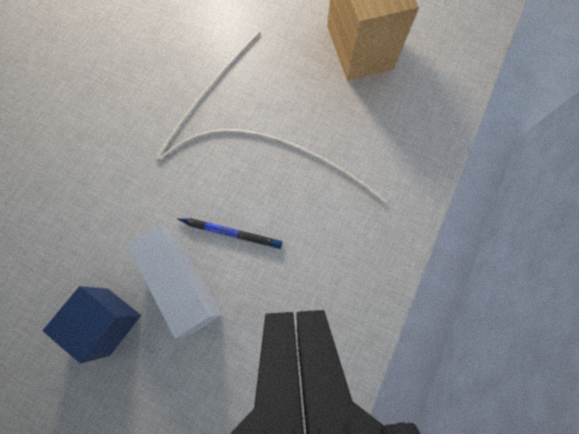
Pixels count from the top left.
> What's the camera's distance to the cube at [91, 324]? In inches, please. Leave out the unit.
11.4
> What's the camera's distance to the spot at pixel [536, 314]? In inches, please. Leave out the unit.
24.6
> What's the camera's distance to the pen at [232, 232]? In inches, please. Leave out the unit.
13.7
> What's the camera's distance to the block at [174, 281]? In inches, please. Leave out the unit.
11.6
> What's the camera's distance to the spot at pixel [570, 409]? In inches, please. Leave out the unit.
18.6
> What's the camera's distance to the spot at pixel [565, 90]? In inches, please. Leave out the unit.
43.5
